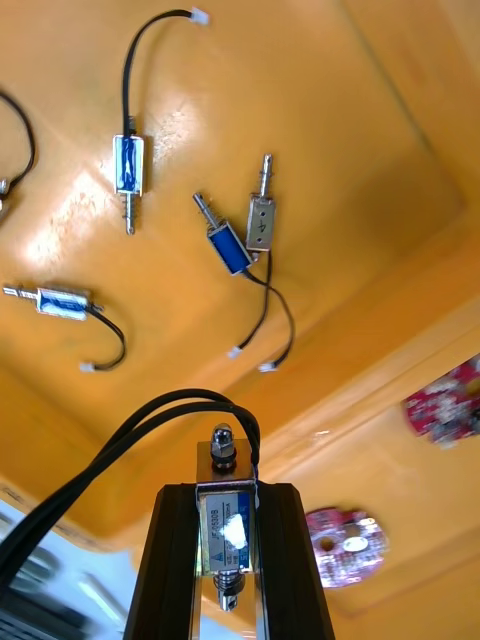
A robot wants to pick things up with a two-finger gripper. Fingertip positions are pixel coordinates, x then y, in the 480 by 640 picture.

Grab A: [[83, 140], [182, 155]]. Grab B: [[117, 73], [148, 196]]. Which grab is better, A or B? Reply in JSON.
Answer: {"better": "A", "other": "slips"}

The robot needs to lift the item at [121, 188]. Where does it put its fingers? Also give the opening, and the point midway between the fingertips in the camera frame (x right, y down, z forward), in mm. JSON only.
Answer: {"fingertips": [[98, 149], [167, 157]], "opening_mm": 38, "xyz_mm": [-53, -86, 215]}

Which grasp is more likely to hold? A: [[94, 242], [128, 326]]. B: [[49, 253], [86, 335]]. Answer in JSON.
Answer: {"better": "B", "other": "slips"}

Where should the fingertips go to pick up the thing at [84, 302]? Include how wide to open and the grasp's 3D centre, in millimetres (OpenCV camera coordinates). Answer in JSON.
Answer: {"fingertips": [[57, 330], [106, 277]], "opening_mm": 53, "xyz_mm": [-96, -4, 252]}

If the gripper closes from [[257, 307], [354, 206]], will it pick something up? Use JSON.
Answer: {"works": false, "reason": "misses"}

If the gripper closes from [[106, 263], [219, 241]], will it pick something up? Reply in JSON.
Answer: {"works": false, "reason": "finger_hits_object"}

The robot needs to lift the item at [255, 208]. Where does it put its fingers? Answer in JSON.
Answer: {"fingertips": [[171, 237], [314, 213]]}

